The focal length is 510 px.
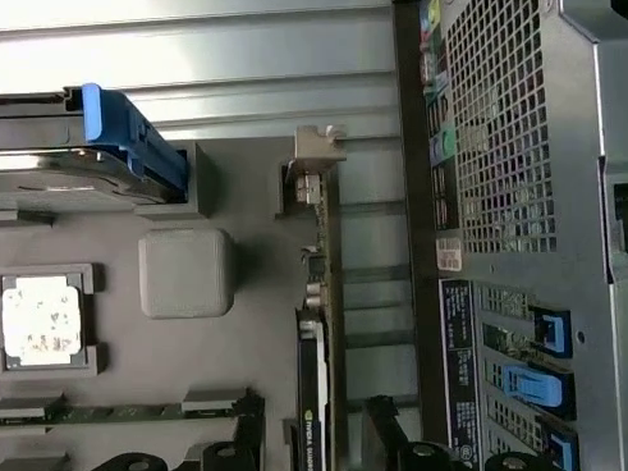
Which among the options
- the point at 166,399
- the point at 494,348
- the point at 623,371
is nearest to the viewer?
the point at 623,371

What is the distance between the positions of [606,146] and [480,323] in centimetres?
16.4

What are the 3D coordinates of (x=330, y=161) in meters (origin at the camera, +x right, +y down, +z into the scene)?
(0.006, -0.028, 0.194)

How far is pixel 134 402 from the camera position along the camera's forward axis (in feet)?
0.959

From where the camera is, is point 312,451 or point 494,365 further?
point 494,365

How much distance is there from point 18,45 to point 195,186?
15.5cm

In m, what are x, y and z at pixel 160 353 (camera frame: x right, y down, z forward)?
(-0.092, 0.071, 0.295)

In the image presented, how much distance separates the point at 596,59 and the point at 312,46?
0.641ft

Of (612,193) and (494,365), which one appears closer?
(612,193)

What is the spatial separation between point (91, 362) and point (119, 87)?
0.165m

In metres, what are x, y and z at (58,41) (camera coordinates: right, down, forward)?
(-0.156, -0.118, 0.304)

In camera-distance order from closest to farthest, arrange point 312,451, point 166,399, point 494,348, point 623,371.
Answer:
point 623,371
point 312,451
point 494,348
point 166,399

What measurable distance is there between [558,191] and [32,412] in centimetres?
27.7

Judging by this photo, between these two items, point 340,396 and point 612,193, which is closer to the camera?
point 612,193

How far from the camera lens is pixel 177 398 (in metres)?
0.294

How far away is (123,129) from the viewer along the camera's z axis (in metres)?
0.151

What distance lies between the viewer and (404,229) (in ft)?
1.018

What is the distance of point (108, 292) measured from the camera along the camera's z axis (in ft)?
0.965

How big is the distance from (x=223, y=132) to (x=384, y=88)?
0.101 meters

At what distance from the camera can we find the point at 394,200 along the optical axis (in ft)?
1.019

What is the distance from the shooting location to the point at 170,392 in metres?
0.294

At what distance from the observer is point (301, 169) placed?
0.216 metres

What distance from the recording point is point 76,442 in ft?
0.946
